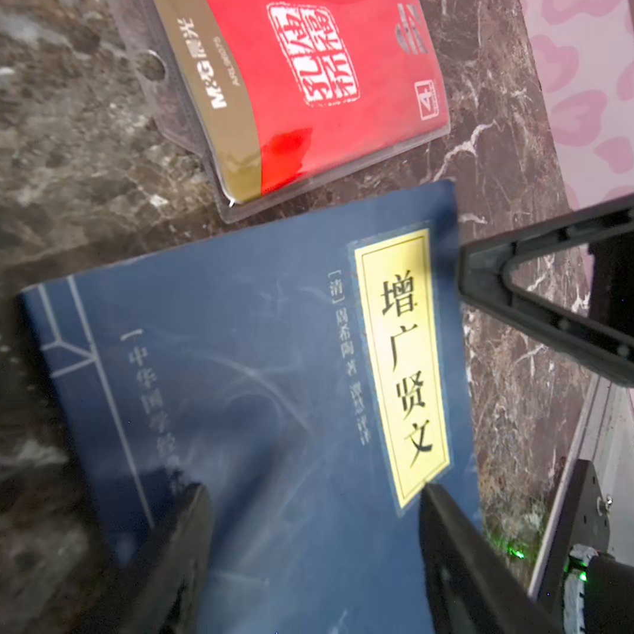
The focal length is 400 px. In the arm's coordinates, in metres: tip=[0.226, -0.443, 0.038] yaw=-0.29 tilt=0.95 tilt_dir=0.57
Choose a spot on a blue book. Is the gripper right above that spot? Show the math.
Blue book: at (253, 358)
Spot straight below the gripper: (262, 491)
Offset right in the image ≈ -0.006 m
Offset up in the image ≈ 0.033 m
Image right, in the arm's axes = (cos(yaw), sin(yaw)) = (cos(-0.29), sin(-0.29)) = (0.958, -0.286)
Image up, in the arm's axes = (-sin(yaw), cos(yaw)) = (0.286, 0.958)
Move = offset right × image right + offset up × image up = -0.006 × (0.958, -0.286) + 0.033 × (0.286, 0.958) = (0.004, 0.033) m
Goal = tip + move = (0.226, -0.443) + (0.004, 0.033) = (0.230, -0.410) m
Distance to move = √(0.004² + 0.033²) = 0.033 m
Lined up (within 0.02 m)? 0.033 ≥ 0.02, so no
